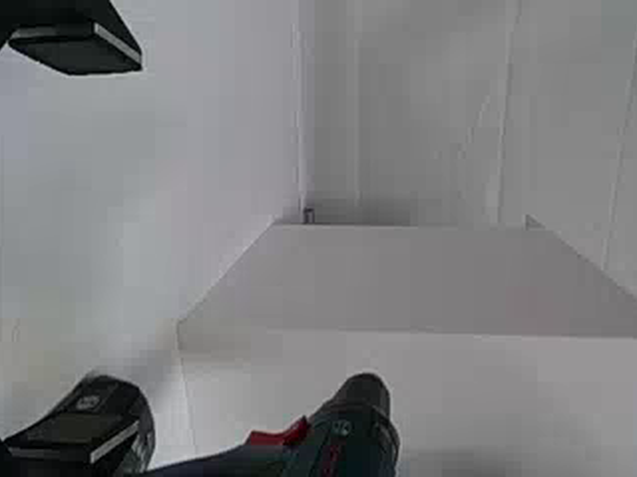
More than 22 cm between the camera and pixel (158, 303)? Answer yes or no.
yes
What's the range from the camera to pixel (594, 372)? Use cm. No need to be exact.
around 32 cm
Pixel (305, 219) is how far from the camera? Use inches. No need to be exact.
around 36 in
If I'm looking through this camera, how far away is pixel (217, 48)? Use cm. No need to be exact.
around 45 cm
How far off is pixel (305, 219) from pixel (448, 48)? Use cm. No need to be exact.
around 44 cm
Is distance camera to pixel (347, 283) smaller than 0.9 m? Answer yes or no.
yes
